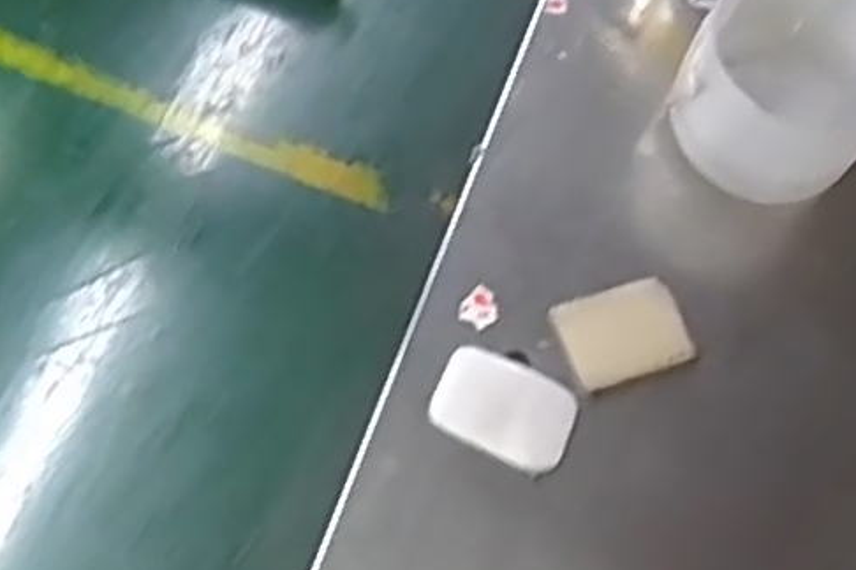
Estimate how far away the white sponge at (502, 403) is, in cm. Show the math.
Edge pixels: (440, 376), (568, 441)
True span: about 6.2 cm
Apparent span = sqrt((568 - 440)^2 + (441 - 376)^2) = 144 px
Focal length: about 1150 px
Depth = focal length * true span / apparent span = 1150 * 6.2 / 144 = 49.5 cm
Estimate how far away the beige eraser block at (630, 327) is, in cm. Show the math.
Edge pixels: (563, 352), (681, 314)
True span: about 5.6 cm
Apparent span = sqrt((681 - 563)^2 + (352 - 314)^2) = 124 px
Depth = focal length * true span / apparent span = 1150 * 5.6 / 124 = 51.9 cm
